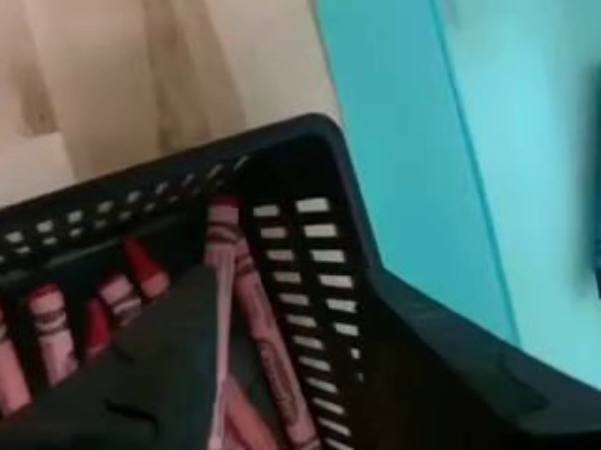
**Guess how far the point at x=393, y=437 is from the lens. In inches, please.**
3.5 in

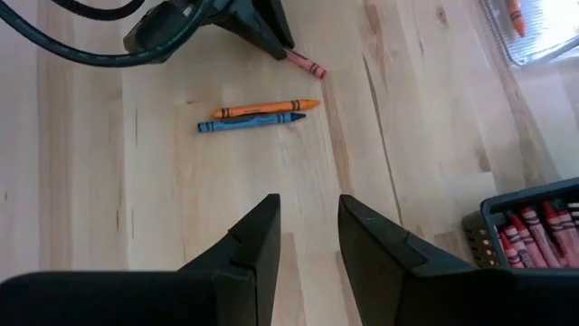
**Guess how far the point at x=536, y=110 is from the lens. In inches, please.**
10.2 in

